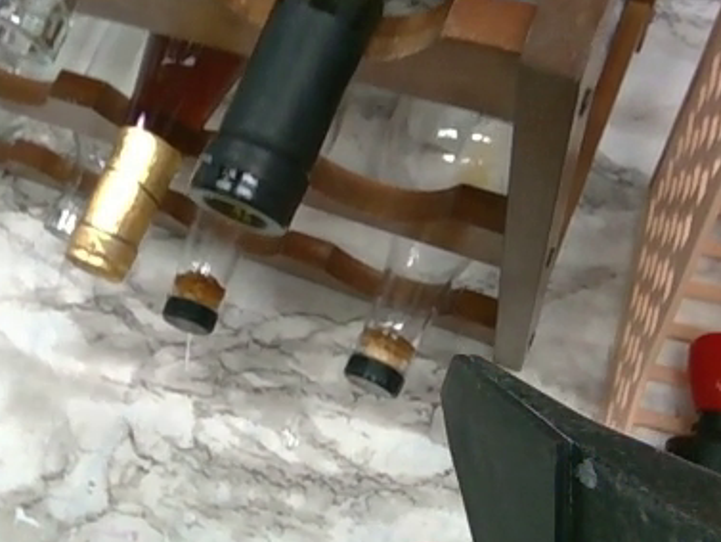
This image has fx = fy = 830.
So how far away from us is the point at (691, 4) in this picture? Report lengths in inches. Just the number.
20.3
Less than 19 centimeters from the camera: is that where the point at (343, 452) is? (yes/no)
No.
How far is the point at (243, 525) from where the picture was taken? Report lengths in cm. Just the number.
43.3
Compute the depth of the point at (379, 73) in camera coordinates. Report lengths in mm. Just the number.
246
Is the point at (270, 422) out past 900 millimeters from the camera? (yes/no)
No.
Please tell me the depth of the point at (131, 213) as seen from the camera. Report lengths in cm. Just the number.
33.8
